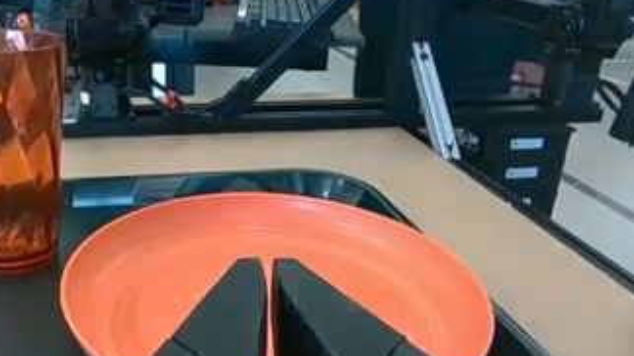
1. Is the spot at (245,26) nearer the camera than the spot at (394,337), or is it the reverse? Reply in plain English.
I'd say the spot at (394,337).
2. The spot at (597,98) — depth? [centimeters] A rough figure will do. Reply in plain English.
The spot at (597,98) sits about 89 cm away.
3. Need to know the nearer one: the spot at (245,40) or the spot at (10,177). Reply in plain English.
That would be the spot at (10,177).
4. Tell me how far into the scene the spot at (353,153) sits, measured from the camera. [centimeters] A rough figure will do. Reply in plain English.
The spot at (353,153) sits about 69 cm away.
